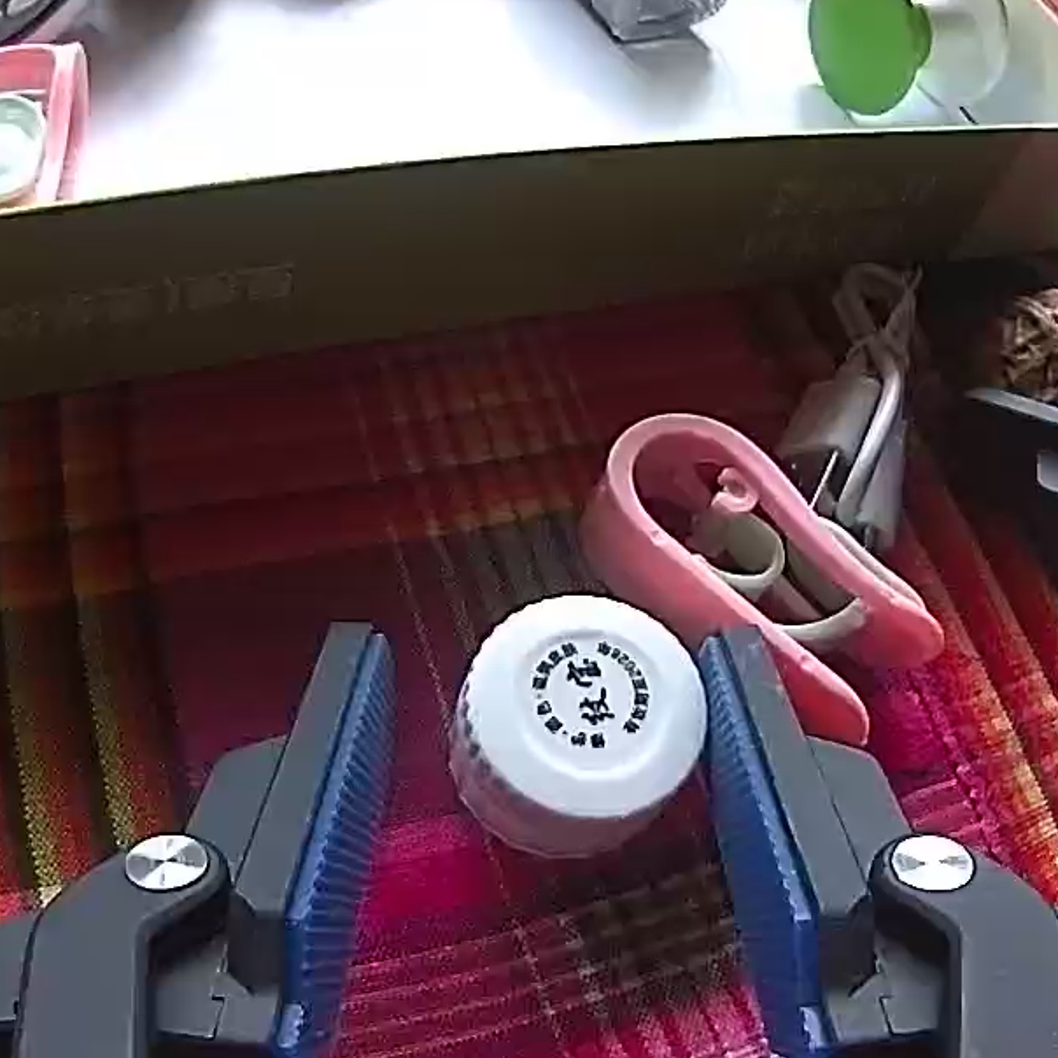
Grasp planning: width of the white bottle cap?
2.5 centimetres
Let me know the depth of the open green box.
13.8 centimetres
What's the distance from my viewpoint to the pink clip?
13.6 centimetres
